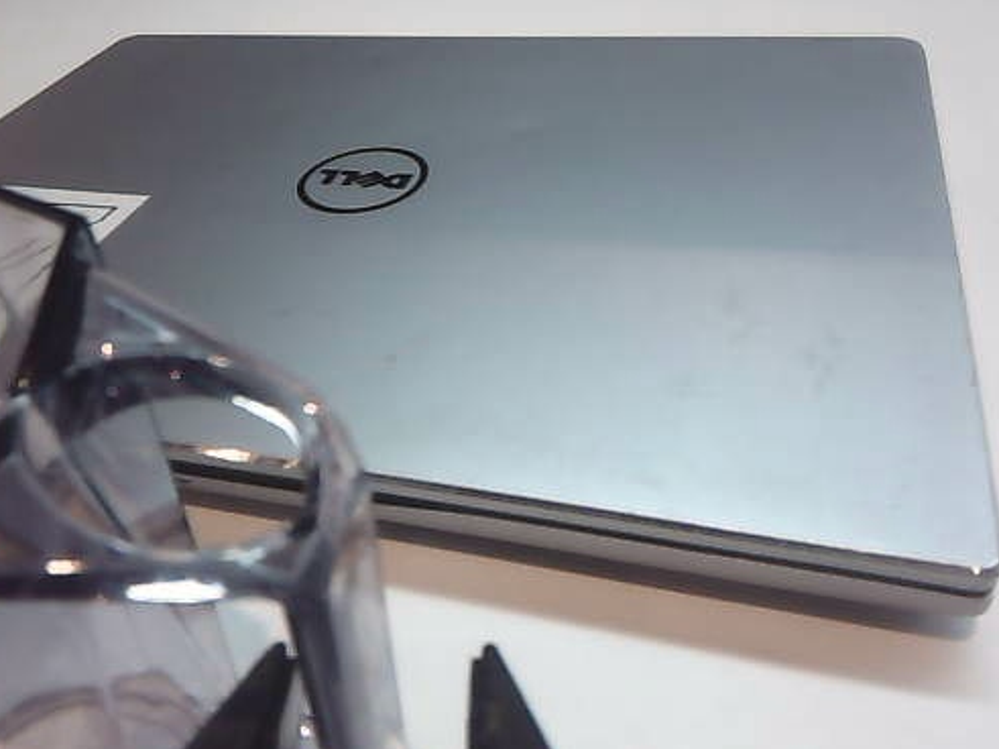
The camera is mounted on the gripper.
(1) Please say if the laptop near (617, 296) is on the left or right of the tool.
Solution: Pretty sure it's right.
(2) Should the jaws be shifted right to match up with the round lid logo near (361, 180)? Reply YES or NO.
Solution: NO
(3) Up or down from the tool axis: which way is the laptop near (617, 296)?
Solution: Move the gripper down.
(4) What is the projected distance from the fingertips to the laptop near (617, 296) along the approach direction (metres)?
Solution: 0.130 m forward.
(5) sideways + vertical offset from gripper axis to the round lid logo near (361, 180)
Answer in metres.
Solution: Shift 0.029 m left and 0.029 m down.
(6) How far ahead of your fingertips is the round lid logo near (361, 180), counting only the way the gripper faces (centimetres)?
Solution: Around 19.7 cm forward.
